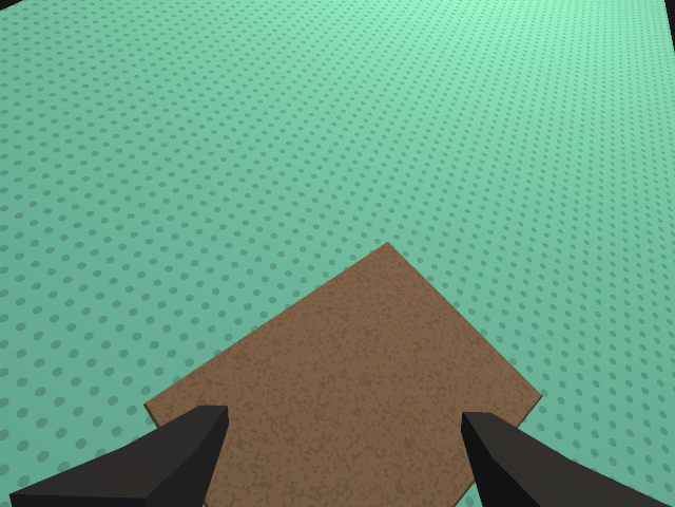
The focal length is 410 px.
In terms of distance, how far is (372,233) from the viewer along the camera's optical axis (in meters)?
0.23

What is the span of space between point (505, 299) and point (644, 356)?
3.09 inches

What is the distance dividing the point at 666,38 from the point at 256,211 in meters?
0.53

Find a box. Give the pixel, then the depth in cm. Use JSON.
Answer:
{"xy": [351, 396], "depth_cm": 12.5}

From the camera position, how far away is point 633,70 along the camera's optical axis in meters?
0.41

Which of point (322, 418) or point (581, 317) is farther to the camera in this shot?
point (581, 317)

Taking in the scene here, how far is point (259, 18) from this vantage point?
13.21 inches

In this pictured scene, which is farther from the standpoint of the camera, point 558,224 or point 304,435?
point 558,224

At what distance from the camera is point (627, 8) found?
494mm

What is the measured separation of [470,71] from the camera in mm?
349

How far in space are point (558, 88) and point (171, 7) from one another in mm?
328

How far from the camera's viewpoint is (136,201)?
216mm

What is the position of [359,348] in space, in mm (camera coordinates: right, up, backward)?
(7, -31, -134)

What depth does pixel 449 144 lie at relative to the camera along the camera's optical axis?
11.40 inches

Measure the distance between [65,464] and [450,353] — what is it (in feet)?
0.47

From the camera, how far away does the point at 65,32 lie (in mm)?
282

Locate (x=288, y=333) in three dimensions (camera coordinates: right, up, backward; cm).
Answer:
(-1.6, -2.6, -13.2)

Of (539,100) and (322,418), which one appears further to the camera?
(539,100)
